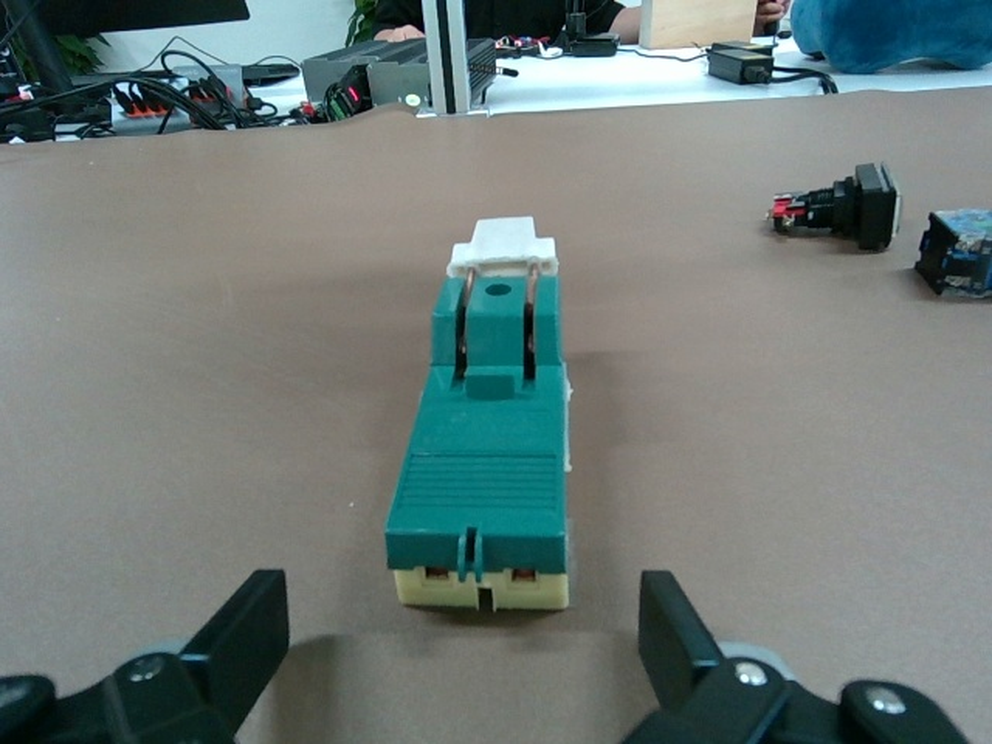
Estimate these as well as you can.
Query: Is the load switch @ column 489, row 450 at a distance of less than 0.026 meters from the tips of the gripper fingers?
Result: No.
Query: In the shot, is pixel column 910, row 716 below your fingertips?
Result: Yes.
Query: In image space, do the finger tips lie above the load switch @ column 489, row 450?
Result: No.
